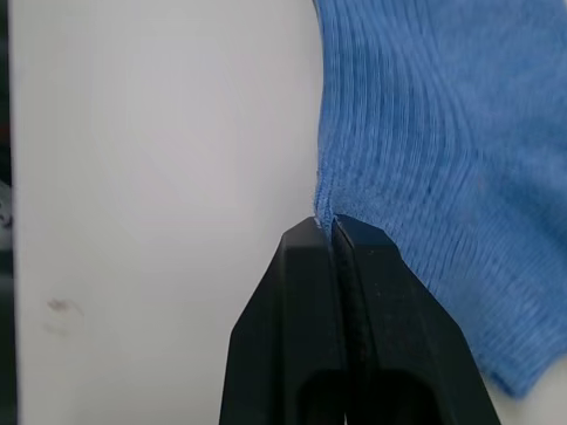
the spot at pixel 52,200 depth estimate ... 4.5 in.
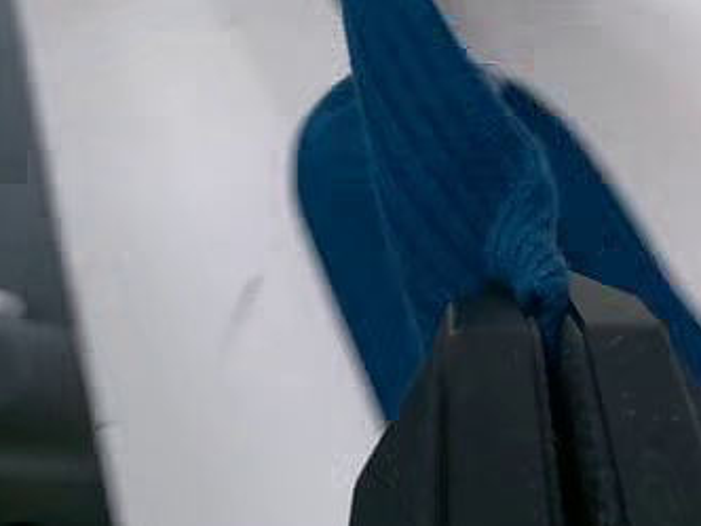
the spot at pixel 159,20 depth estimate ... 11.7 in.
